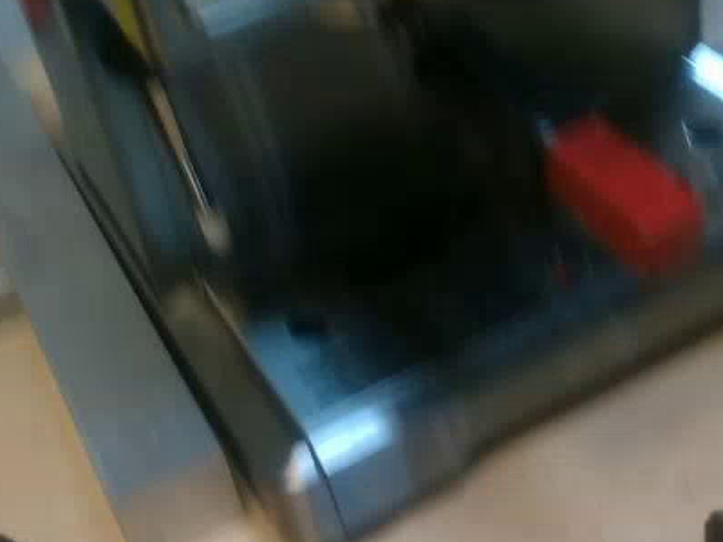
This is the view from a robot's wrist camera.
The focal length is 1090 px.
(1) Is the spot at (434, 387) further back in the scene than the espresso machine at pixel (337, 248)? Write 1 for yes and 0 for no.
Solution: 0
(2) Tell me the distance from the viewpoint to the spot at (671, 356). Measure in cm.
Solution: Roughly 52.2 centimeters
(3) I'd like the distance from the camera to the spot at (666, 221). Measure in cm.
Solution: Roughly 30.6 centimeters
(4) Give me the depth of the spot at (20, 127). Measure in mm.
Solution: Roughly 653 millimeters
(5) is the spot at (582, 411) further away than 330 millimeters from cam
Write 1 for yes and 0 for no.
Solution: 1
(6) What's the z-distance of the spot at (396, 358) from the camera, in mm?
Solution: Roughly 470 millimeters
